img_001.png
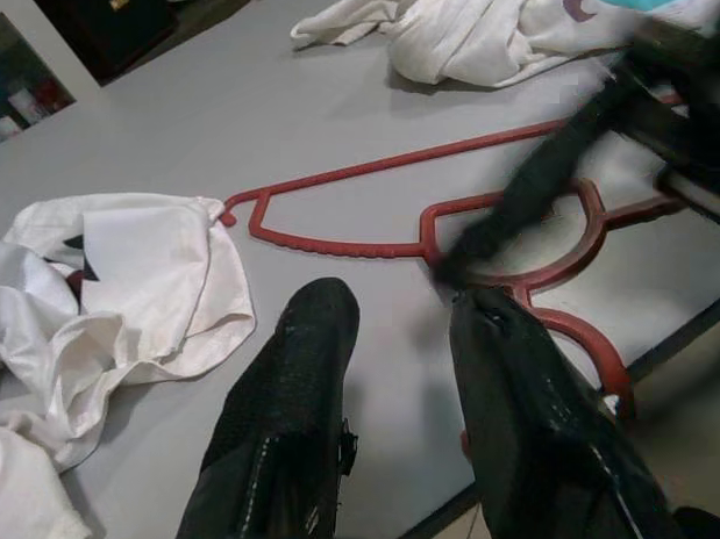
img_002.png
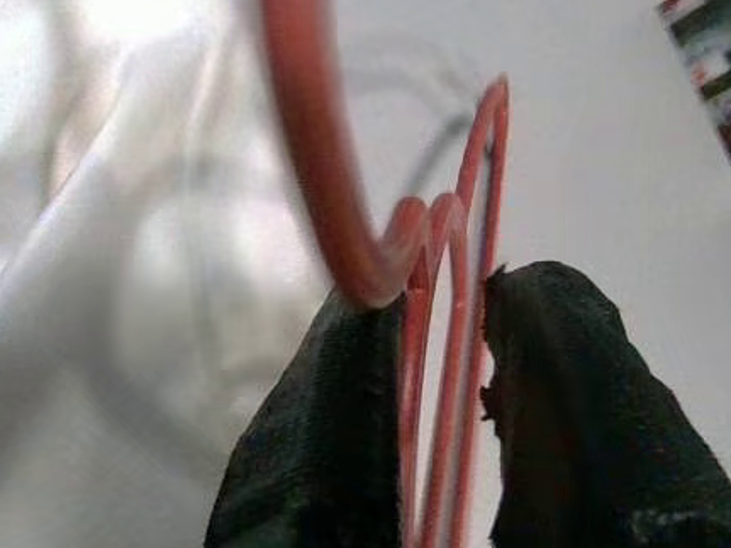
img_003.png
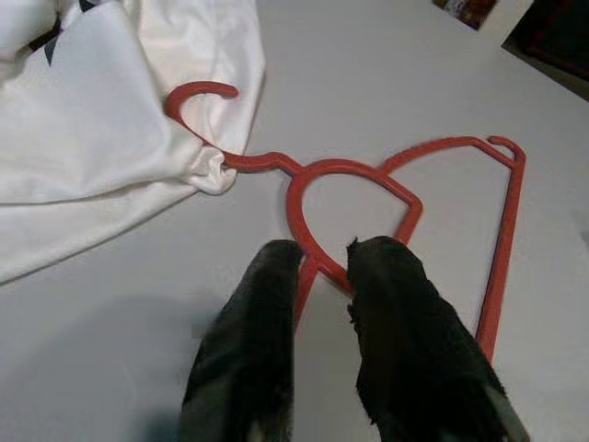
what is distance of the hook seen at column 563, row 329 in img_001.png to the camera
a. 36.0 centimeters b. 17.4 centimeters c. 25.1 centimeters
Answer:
b
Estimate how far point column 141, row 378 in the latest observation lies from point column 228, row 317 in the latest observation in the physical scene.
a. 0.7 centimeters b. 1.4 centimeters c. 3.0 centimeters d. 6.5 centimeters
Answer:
d
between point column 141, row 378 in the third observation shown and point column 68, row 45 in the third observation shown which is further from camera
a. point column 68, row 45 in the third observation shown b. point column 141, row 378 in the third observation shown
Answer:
a
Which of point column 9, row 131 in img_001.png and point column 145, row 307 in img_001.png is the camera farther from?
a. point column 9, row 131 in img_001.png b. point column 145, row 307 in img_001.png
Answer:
a
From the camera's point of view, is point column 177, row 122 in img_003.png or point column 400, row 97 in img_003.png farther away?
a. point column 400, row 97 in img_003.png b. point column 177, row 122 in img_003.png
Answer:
a
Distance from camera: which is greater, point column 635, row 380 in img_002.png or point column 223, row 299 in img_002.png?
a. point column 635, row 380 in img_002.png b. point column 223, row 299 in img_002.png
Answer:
b
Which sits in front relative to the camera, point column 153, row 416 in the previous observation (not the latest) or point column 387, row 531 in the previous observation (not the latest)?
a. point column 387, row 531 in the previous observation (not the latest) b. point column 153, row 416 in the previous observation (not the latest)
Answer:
a
